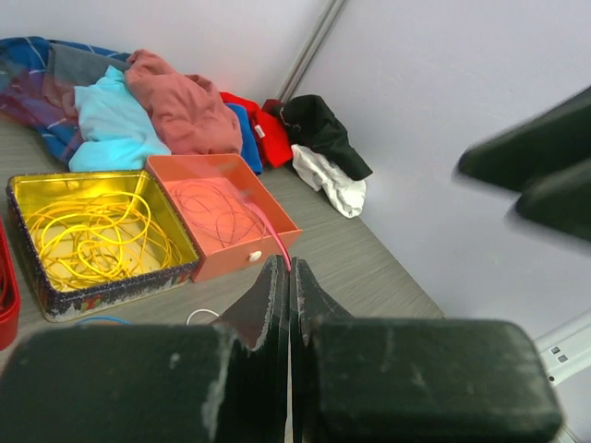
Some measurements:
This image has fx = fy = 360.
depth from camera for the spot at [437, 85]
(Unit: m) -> Approximately 0.744 m
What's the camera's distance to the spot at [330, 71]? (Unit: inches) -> Approximately 35.7 in
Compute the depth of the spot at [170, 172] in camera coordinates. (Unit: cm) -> Approximately 58.8 cm
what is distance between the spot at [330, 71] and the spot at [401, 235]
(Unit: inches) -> Approximately 17.5 in
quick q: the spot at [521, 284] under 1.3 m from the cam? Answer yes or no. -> Yes
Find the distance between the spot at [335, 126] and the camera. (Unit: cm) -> Approximately 75.8 cm
